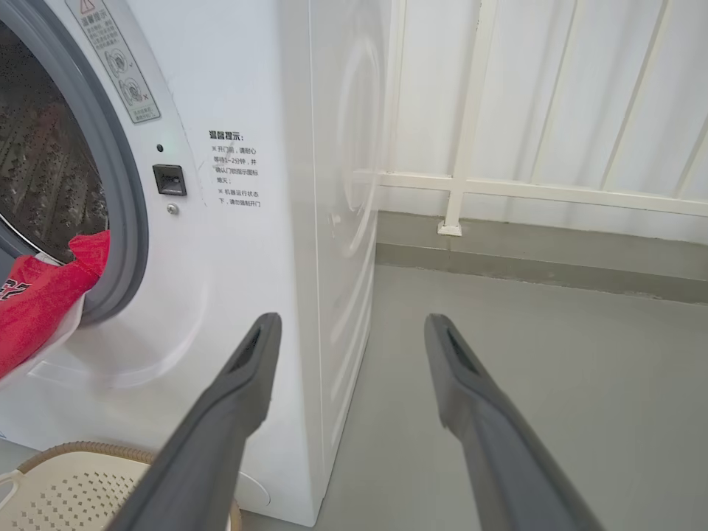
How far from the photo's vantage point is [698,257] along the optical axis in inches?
38.60

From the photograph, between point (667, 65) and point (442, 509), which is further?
point (667, 65)

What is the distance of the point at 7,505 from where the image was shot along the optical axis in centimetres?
36.1

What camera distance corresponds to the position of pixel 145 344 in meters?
0.35

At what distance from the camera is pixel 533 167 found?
3.256 feet

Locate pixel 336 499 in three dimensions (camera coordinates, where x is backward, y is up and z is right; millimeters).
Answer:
(-490, -320, -24)

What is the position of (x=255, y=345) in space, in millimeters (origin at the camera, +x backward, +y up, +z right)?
(-85, -19, -24)

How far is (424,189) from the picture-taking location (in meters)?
1.07

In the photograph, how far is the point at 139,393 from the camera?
14.23 inches

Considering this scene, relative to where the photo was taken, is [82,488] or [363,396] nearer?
[82,488]

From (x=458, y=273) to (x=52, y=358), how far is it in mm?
876

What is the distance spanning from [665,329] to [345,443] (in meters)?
0.75

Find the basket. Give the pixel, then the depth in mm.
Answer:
(68, 487), 411 mm

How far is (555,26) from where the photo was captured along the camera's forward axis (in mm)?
846

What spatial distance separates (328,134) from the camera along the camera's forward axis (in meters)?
0.28

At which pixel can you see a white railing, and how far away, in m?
(570, 192), 0.970 m

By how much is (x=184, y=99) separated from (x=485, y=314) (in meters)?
0.79

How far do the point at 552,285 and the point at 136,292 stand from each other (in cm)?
95.4

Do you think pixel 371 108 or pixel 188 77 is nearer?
pixel 188 77
